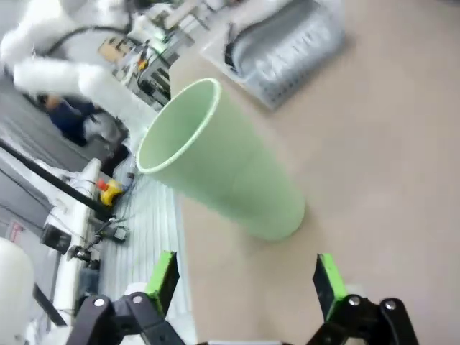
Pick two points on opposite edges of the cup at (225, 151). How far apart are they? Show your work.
Actual size ≈ 16.1 cm
Edges: (158, 114), (301, 194)
Apparent size = sqrt((301 - 158)^2 + (194 - 114)^2) = 164 px
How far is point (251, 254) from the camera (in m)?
0.279
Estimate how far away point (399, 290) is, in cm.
16.5
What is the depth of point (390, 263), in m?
0.182
